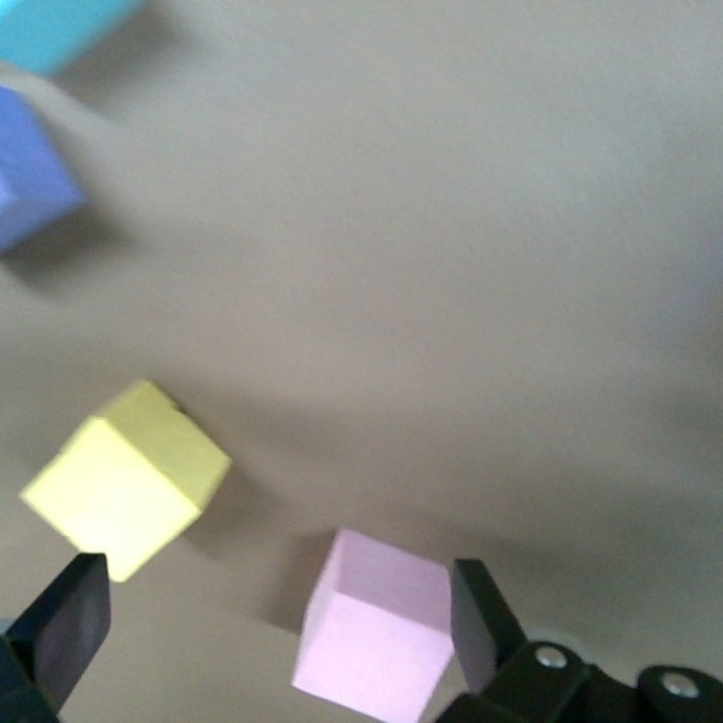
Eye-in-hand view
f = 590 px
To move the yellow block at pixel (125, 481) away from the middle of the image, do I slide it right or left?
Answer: left
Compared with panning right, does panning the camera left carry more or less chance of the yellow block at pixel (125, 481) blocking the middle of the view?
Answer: more
